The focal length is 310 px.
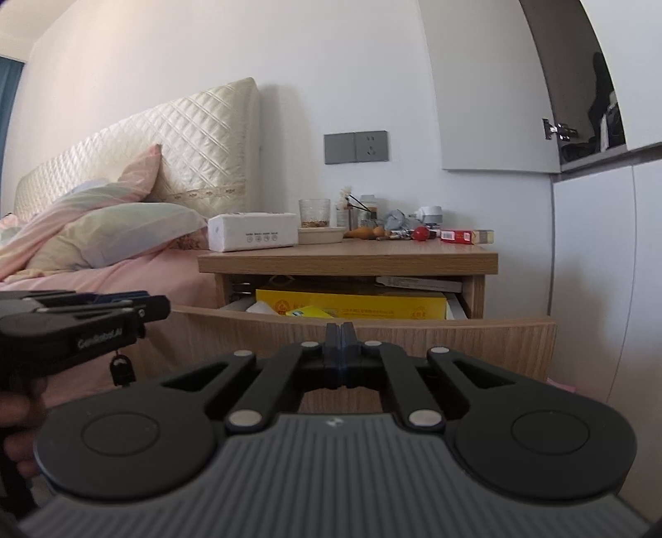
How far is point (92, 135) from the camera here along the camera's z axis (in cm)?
89.4

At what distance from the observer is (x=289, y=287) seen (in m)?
0.45

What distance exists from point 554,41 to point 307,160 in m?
0.89

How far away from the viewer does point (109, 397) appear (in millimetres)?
53

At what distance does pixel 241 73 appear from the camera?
84.6 centimetres

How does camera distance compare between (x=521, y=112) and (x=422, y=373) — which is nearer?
(x=422, y=373)

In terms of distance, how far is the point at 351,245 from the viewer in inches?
20.26

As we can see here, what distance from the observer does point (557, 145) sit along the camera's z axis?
651mm

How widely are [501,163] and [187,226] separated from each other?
77.5cm

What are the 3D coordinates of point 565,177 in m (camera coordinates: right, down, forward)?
(0.619, -0.218, 0.647)

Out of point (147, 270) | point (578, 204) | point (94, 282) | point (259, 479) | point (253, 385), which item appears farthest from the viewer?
point (578, 204)

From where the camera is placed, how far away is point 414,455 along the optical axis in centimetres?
4.7

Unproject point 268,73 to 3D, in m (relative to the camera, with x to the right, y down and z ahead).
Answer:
(-0.217, -0.579, 0.830)

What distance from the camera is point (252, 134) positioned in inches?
31.22

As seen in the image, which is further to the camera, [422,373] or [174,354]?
[174,354]

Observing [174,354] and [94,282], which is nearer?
[174,354]

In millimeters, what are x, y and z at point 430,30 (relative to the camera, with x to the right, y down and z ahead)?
(273, -662, 689)

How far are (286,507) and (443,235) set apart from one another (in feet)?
1.75

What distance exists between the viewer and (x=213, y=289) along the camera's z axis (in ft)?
1.88

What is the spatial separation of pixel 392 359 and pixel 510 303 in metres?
0.83

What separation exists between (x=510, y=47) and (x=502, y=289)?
719 millimetres

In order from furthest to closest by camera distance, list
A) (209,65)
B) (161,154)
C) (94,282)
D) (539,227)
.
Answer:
(209,65) → (161,154) → (539,227) → (94,282)

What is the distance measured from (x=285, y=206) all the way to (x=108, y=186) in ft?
1.65
